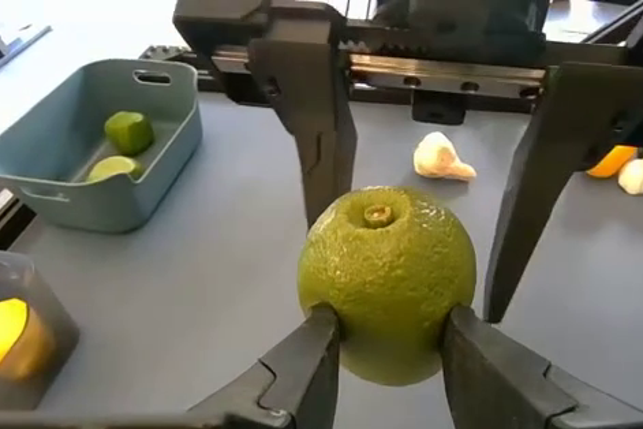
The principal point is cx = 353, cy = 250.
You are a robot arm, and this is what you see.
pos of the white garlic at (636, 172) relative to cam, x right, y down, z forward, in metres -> (0.277, -0.077, 0.429)
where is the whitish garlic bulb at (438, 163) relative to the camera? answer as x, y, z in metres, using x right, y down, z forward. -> (0.085, -0.088, 0.441)
